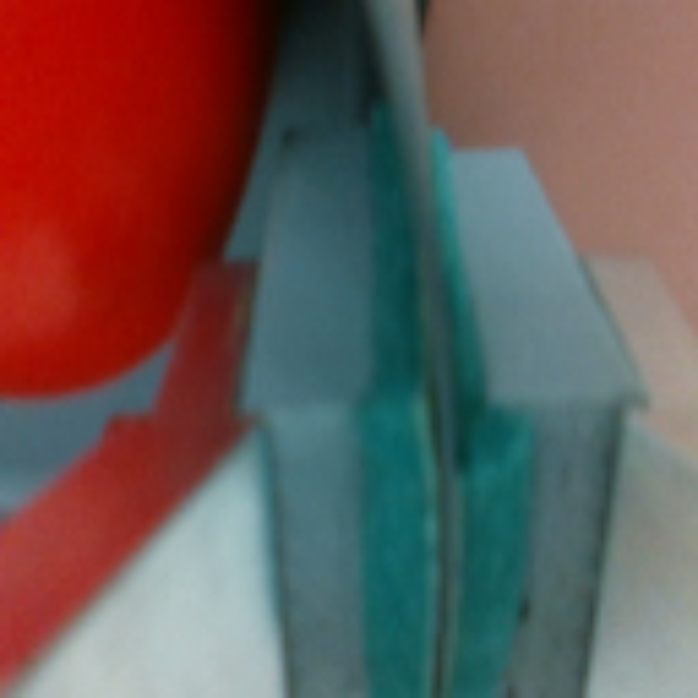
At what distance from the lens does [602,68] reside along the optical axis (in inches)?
5.63

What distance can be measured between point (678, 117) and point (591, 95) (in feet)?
0.07

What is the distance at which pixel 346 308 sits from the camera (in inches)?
2.52

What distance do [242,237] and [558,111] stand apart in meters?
0.07

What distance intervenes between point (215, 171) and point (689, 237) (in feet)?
0.36

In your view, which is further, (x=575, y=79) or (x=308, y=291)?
(x=575, y=79)

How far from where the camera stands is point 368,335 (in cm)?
6.1

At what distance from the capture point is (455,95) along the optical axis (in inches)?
5.58

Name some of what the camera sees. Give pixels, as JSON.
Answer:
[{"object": "red tomato", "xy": [111, 193]}]

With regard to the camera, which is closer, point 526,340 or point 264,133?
point 526,340

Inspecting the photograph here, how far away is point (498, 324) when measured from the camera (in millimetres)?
62

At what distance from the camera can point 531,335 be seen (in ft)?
0.20

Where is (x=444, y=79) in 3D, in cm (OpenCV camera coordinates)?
(2.0, -4.4, 14.1)

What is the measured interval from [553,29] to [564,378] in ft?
0.33

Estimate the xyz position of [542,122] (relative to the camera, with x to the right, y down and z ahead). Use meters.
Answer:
(0.042, -0.038, 0.145)

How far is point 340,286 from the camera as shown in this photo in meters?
0.07

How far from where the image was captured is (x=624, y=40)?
5.58 inches
